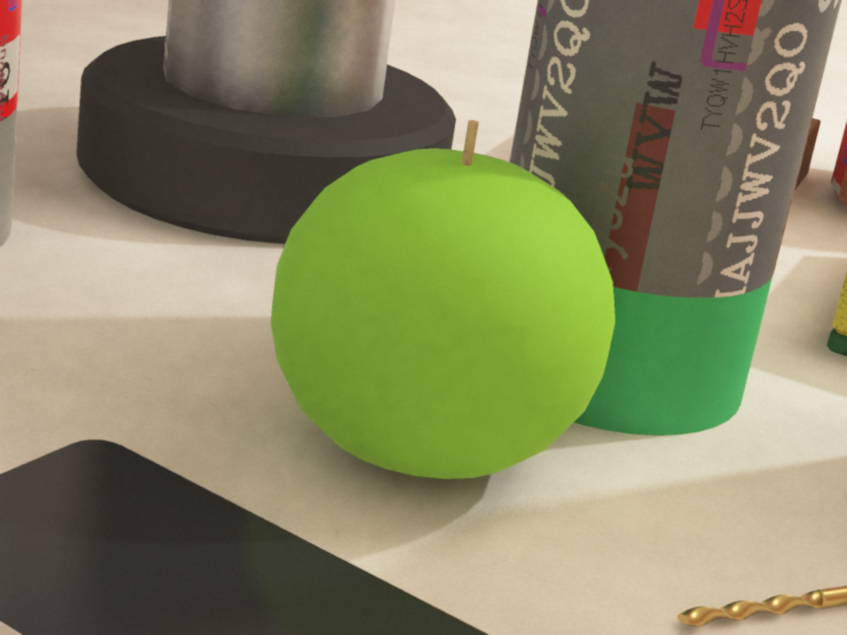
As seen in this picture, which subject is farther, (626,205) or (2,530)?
(626,205)

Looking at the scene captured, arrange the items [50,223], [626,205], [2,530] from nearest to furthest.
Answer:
[2,530] < [626,205] < [50,223]

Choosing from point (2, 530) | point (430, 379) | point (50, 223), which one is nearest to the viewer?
point (2, 530)

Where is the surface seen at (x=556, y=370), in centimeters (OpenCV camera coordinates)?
(2.9, 1.2, 36.0)

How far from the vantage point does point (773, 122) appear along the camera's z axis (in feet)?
1.32

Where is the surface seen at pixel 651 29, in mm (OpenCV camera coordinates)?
(54, -69, 389)

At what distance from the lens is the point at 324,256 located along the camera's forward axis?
0.36m

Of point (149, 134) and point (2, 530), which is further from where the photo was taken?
point (149, 134)

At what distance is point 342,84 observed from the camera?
52.8 cm

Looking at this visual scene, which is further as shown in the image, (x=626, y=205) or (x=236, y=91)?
(x=236, y=91)

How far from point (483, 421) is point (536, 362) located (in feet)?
0.06

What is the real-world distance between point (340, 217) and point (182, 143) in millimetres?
153

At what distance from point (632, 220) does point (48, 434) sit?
0.496 ft

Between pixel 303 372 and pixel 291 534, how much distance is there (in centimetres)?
4.1

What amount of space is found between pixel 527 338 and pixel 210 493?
0.08 metres

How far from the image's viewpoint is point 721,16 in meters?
0.39

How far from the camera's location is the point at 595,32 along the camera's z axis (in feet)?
1.30

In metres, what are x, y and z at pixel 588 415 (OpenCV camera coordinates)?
(0.043, 0.026, 0.429)

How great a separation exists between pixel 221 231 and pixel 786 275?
0.635 ft

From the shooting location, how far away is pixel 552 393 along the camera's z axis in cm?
36.3

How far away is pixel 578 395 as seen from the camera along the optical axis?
0.37m

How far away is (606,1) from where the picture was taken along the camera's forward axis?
0.39 meters

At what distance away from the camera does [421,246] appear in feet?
1.16
